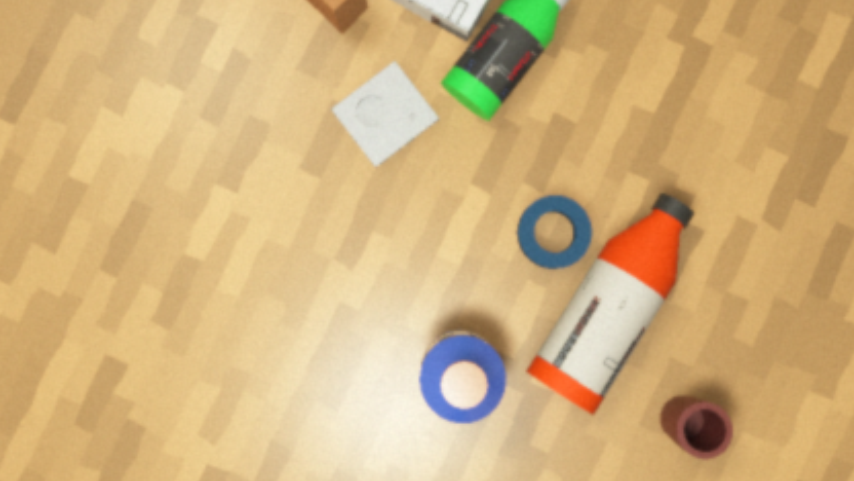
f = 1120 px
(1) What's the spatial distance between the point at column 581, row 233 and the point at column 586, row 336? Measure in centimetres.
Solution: 8.6 centimeters
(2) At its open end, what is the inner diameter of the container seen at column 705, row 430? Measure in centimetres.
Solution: 3.0 centimeters
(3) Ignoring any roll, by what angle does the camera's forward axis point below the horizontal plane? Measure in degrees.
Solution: 88°
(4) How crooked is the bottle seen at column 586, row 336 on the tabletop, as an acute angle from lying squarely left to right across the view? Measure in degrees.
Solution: 58°
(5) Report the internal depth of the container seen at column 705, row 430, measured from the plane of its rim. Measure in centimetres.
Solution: 6.2 centimeters
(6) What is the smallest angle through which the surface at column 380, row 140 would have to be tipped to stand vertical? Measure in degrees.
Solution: 90°
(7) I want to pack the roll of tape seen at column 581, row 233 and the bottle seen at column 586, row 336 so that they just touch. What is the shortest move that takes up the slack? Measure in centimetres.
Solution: 1.0 centimeters
